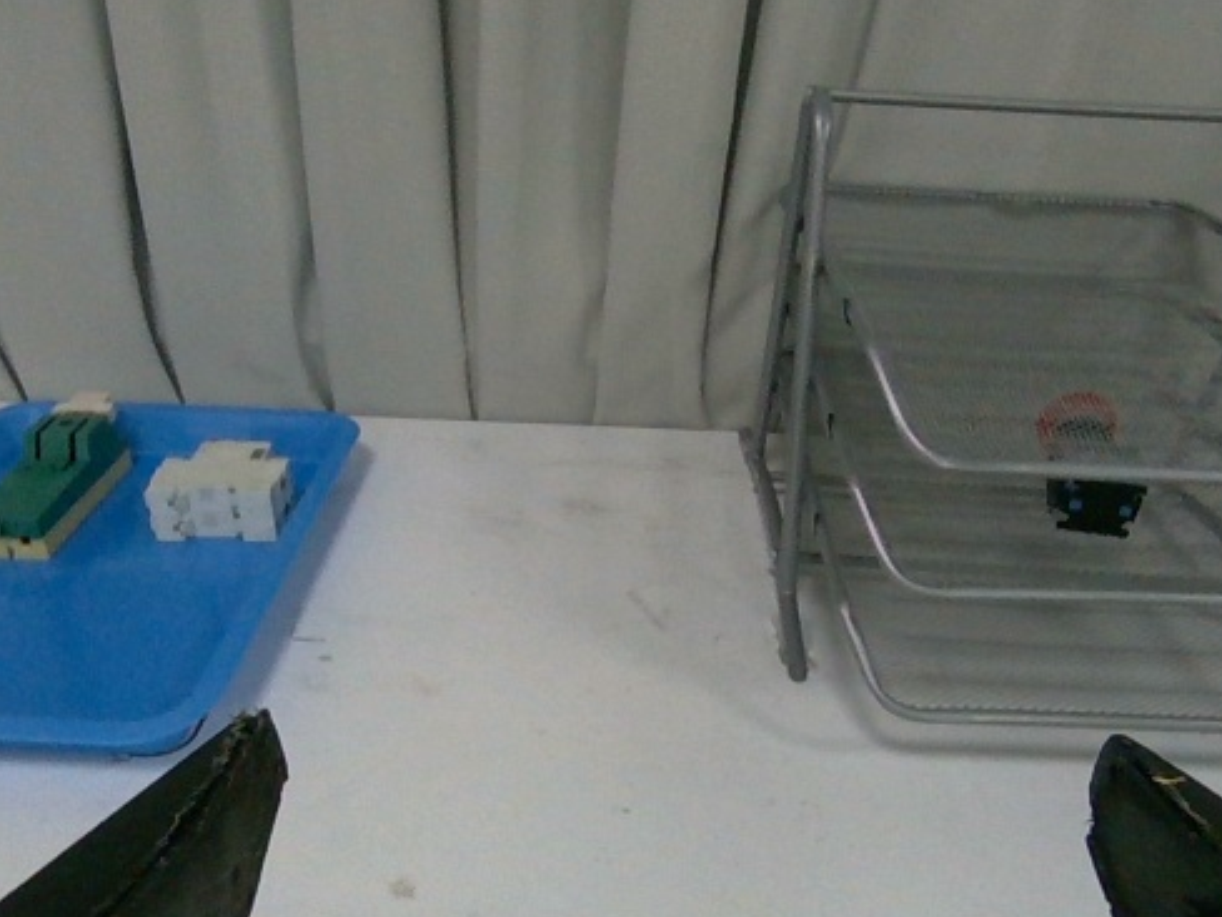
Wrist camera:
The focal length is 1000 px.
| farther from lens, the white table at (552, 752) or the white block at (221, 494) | The white block. |
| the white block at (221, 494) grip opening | 8.4cm. |
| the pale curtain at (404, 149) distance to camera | 62.8cm. |
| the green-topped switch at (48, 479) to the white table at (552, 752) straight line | 36.8cm. |
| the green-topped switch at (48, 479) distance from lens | 60.7cm. |
